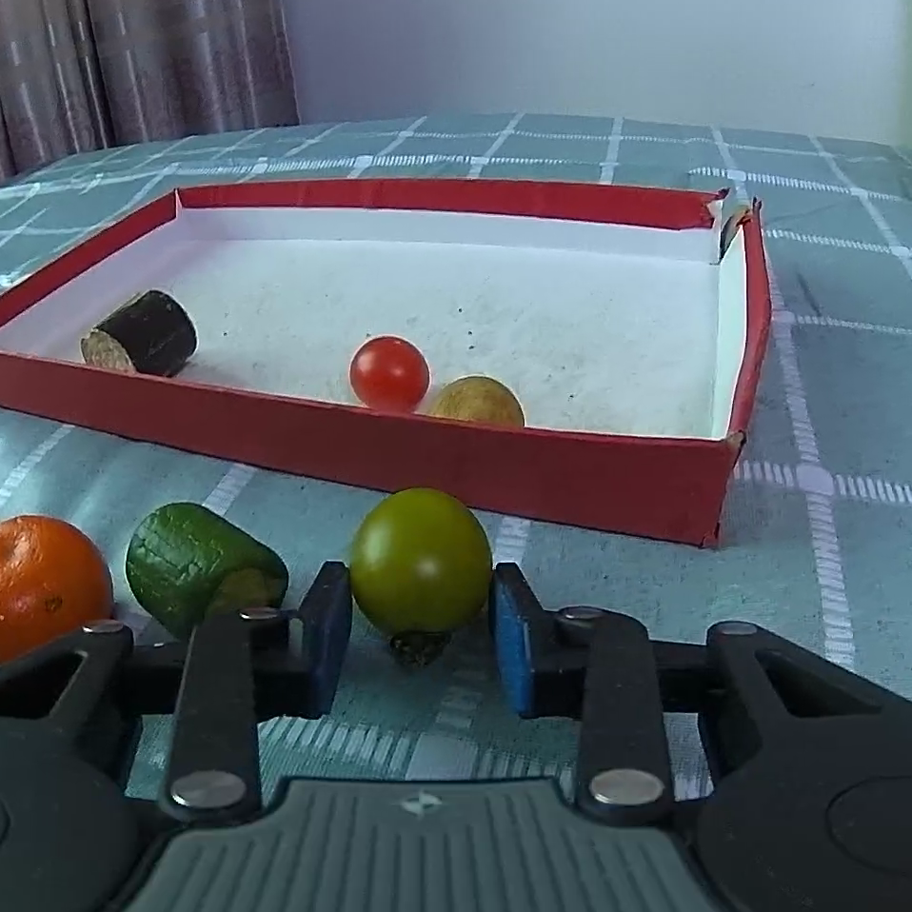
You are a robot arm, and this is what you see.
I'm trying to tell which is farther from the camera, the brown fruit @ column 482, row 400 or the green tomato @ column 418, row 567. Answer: The brown fruit
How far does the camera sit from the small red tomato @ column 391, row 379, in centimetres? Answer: 23.0 cm
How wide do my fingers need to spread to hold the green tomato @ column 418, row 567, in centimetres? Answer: 2.6 cm
